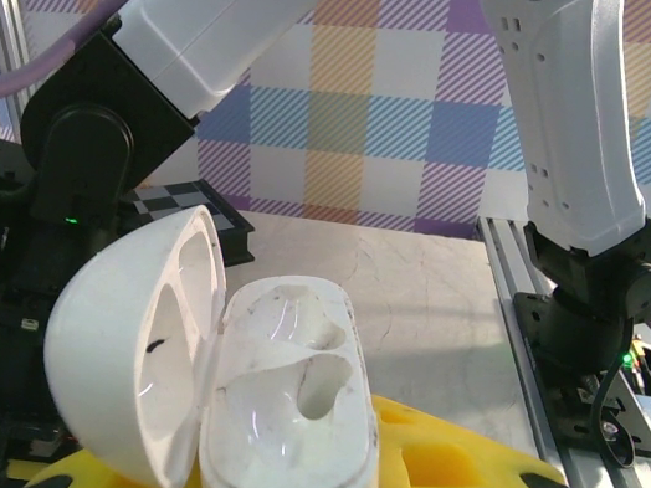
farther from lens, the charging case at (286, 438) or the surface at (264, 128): surface at (264, 128)
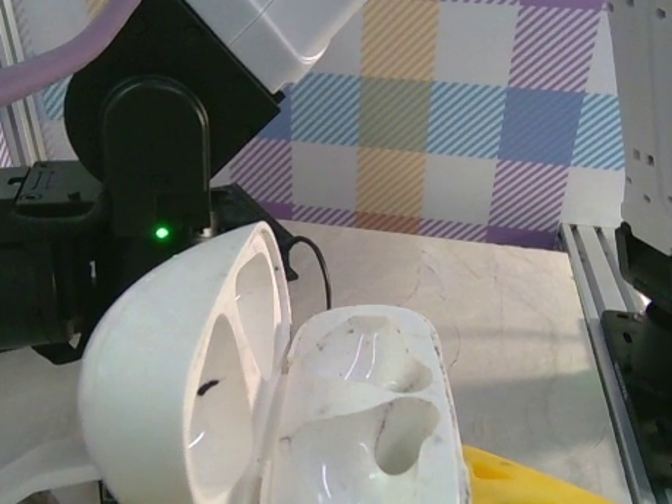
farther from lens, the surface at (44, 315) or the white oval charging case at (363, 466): surface at (44, 315)
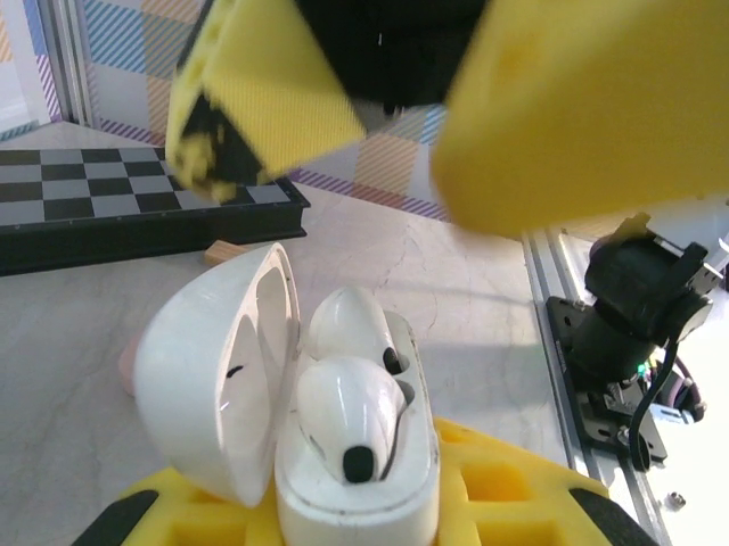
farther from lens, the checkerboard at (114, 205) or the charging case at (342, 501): checkerboard
